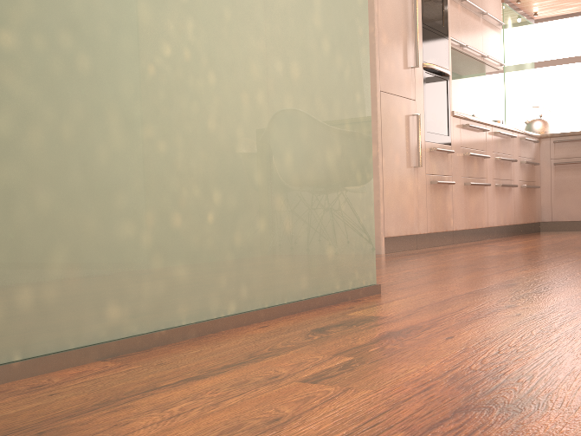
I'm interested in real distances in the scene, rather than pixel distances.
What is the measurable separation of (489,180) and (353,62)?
4056mm

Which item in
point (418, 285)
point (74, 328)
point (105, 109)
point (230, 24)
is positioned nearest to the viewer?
point (74, 328)

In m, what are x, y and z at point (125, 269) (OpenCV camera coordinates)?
(-0.29, 0.09, 1.32)

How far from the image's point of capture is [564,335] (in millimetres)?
1370

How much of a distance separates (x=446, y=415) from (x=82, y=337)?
638 mm

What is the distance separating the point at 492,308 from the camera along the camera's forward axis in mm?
1785

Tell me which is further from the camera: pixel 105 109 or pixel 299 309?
pixel 299 309

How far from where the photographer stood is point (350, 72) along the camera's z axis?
6.83 ft

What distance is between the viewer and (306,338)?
142 cm

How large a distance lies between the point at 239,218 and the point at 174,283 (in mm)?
251

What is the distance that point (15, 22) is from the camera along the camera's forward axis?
3.74 ft

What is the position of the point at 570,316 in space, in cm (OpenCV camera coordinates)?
(58, 21, 161)

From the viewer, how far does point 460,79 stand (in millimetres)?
7528

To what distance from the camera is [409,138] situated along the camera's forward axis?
15.1 ft

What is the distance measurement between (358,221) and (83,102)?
1014 mm

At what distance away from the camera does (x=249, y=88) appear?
65.7 inches

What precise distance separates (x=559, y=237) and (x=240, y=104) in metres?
4.75

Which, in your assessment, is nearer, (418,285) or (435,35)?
(418,285)

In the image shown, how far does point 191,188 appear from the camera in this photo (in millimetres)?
1487

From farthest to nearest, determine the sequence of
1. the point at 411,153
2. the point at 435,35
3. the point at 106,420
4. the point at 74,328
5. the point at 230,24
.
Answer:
the point at 435,35, the point at 411,153, the point at 230,24, the point at 74,328, the point at 106,420

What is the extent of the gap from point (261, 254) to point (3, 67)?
0.74m

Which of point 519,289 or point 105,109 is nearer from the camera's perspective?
point 105,109

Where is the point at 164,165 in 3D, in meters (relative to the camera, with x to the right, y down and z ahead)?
(-0.24, -0.10, 1.42)
